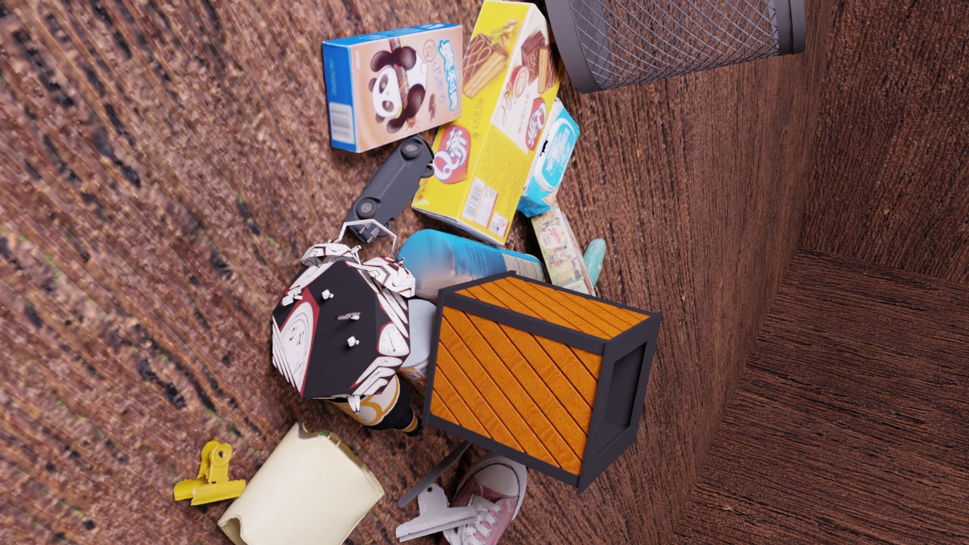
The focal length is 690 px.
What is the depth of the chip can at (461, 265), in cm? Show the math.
Edges: (415, 287), (541, 263)
Real span across the view: about 14.5 cm
Span in the image = sqrt((541 - 415)^2 + (287 - 263)^2) = 128 px
Depth = focal length * real span / span in the image = 690 * 14.5 / 128 = 78.2 cm
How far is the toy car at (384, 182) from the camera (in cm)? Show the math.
Edges: (427, 143), (354, 236)
Real span across the view: about 10.9 cm
Span in the image = sqrt((427 - 354)^2 + (236 - 143)^2) = 118 px
Depth = focal length * real span / span in the image = 690 * 10.9 / 118 = 63.7 cm
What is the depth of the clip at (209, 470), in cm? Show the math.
Edges: (175, 484), (246, 484)
Real span across the view: about 5.7 cm
Span in the image = 246 - 175 = 71 px
Depth = focal length * real span / span in the image = 690 * 5.7 / 71 = 55.4 cm
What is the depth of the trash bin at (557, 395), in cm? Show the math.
Edges: (431, 346), (643, 405)
Real span across the view: about 21.6 cm
Span in the image = sqrt((643 - 431)^2 + (405 - 346)^2) = 220 px
Depth = focal length * real span / span in the image = 690 * 21.6 / 220 = 67.7 cm
